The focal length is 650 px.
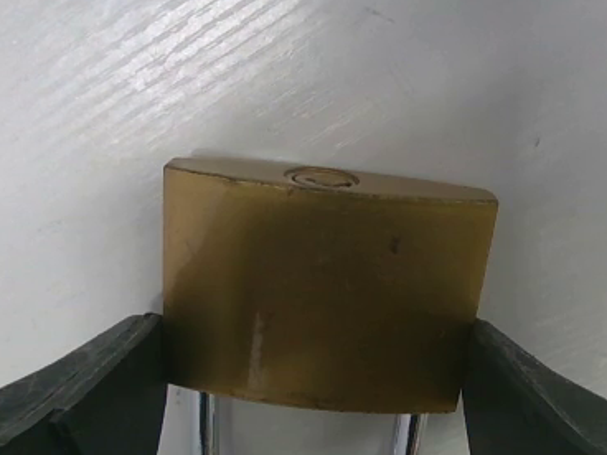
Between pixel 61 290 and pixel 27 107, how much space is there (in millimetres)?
43

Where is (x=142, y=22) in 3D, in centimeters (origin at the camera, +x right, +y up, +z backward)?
(-3.3, 4.2, -13.5)

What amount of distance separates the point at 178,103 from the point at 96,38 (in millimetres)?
21

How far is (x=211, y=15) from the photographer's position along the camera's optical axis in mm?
133

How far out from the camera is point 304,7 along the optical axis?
13.1cm

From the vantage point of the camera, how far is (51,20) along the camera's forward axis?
0.137 m

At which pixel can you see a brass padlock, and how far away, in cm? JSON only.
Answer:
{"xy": [325, 289], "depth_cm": 13.1}

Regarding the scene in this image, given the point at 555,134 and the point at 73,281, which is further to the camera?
the point at 73,281

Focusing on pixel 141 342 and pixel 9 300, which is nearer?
pixel 141 342

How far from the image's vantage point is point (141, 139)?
0.143 metres

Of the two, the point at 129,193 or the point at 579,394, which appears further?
the point at 129,193

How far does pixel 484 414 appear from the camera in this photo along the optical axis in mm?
117

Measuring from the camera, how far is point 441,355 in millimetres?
135

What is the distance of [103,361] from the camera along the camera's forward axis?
11.1 cm

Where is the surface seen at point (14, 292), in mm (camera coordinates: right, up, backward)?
(-70, -16, -158)

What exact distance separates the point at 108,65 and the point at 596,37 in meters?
0.100

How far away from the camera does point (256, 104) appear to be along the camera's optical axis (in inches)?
5.43

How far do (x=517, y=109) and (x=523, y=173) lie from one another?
0.045 feet
